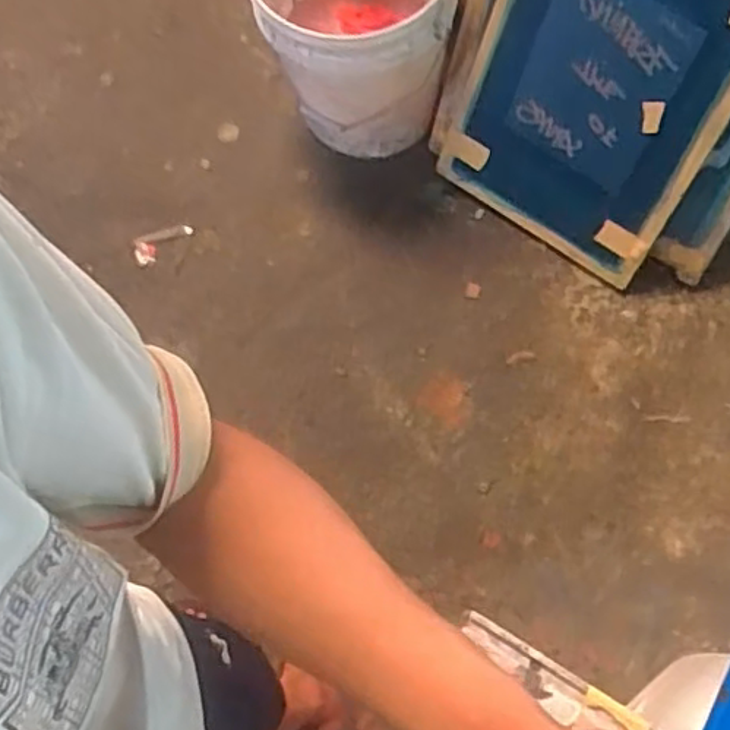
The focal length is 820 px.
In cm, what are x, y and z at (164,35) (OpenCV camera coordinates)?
(-37.4, -62.9, 164.9)

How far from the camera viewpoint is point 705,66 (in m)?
1.17

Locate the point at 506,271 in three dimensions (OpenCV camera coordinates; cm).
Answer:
(25.9, -17.0, 146.5)

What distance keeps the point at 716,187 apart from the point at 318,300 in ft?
2.33

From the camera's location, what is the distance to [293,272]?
4.980ft

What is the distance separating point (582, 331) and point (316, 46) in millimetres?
634

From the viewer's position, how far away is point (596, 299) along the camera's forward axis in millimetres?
1428

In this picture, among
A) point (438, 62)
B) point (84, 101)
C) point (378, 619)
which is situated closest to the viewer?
point (378, 619)

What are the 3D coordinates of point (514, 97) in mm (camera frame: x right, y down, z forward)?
(252, -447, 1358)

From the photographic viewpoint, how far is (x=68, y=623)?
0.35 meters

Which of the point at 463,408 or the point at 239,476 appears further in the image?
the point at 463,408

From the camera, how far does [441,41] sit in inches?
52.34

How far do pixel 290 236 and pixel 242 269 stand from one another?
0.11 meters

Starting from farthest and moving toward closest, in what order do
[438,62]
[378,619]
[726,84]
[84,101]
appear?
[84,101]
[438,62]
[726,84]
[378,619]

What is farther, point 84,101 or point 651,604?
point 84,101

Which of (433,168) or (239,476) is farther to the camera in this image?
(433,168)

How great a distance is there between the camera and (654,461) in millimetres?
1333

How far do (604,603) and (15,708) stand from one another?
3.758ft

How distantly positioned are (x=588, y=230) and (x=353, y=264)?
1.403 ft

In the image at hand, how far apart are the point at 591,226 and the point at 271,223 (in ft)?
1.90

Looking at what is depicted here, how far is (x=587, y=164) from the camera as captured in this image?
1.36m

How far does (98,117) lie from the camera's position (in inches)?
65.77

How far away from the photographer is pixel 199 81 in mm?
1613
